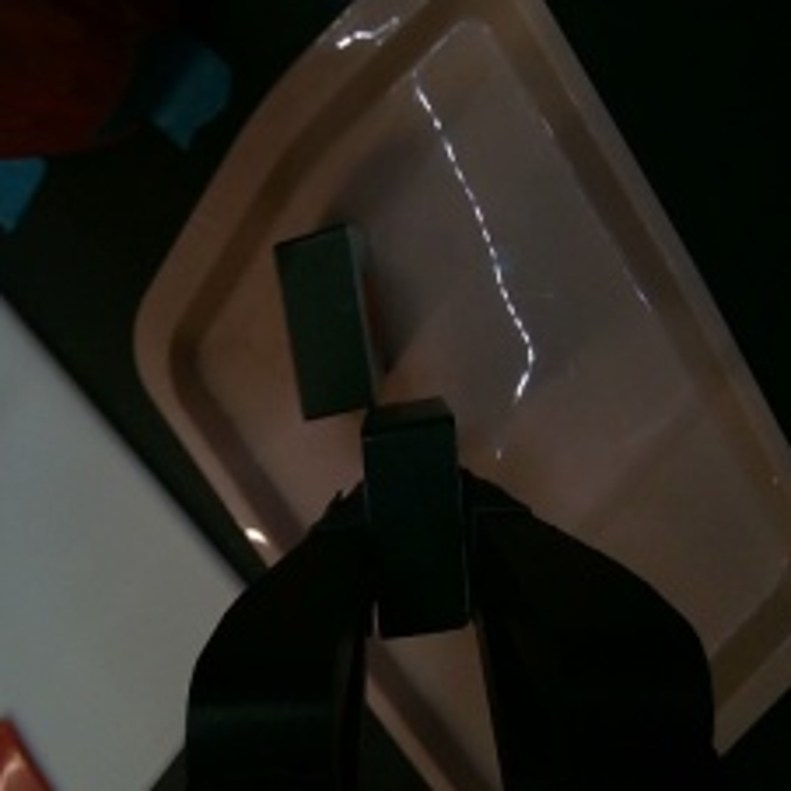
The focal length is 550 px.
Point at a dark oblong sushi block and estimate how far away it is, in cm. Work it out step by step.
Location: (330, 309)
Opposite edges: (290, 328), (366, 315)
Size in the image = √((366 − 290)² + (328 − 315)²) = 77 px
True size ≈ 2.0 cm
Distance from the camera = focal length × true size / size in the image = 550 × 2.0 / 77 = 14.3 cm
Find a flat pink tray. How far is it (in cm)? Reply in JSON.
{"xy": [572, 379], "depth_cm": 18.3}
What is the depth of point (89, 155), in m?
0.179
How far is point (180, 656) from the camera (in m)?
0.207
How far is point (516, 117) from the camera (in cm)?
17.0
